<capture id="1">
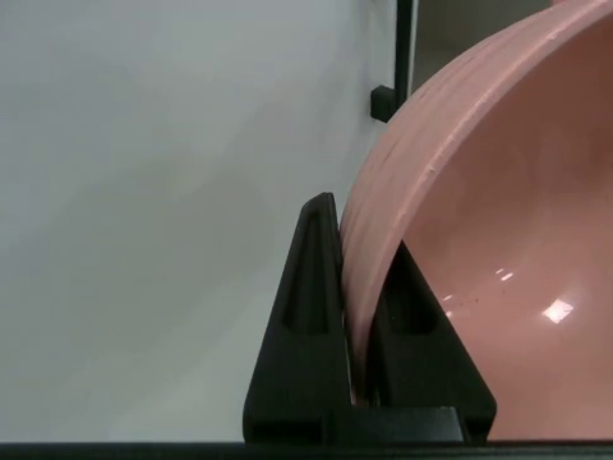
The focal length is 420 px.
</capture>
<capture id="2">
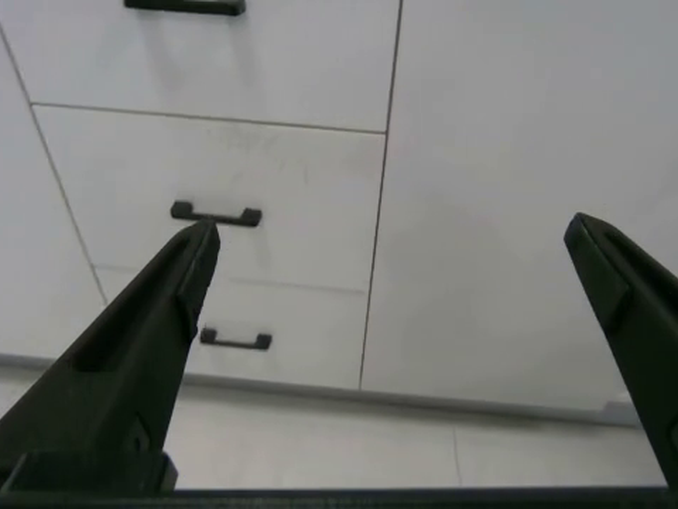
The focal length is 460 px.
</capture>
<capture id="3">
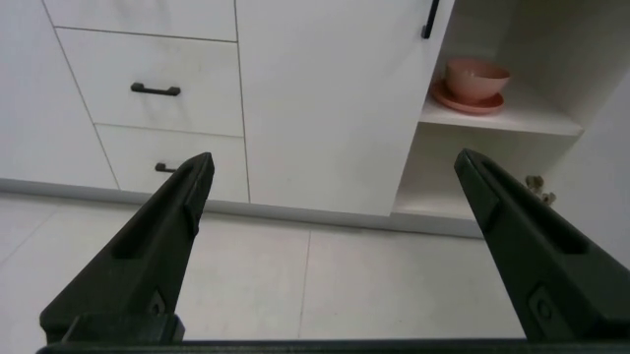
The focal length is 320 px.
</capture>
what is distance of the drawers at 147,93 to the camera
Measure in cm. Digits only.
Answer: 70.5
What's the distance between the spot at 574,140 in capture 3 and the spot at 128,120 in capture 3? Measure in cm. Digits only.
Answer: 102.6
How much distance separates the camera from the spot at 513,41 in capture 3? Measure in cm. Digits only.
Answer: 97.4
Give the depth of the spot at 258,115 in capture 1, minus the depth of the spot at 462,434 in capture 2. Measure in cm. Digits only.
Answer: -56.8
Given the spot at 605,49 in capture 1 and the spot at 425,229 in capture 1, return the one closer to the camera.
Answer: spot at 605,49 in capture 1
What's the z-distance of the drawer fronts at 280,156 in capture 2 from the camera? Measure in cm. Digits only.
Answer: 49.2
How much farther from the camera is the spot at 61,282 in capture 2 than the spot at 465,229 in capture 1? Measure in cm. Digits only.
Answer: 50.0
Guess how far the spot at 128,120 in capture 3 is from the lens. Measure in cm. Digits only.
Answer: 75.0
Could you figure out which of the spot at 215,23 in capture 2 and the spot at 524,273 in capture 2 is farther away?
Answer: spot at 524,273 in capture 2
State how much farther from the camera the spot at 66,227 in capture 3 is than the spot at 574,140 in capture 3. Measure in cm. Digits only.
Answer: 17.3
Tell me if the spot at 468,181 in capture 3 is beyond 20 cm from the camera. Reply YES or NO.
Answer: NO.
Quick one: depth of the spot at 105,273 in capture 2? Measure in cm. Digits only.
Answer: 62.9
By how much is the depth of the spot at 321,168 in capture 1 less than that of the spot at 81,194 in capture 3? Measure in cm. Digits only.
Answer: 72.1
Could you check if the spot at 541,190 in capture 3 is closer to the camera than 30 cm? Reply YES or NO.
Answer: NO.
